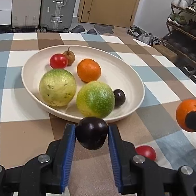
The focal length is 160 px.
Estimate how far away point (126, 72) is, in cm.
30.1
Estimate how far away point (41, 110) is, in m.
0.208
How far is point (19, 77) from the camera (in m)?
0.250
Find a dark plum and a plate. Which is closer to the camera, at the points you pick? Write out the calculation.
Dark plum: at (91, 136), depth ~ 11.4 cm
Plate: at (132, 77), depth ~ 28.7 cm
Depths: 11.4 < 28.7
Answer: dark plum
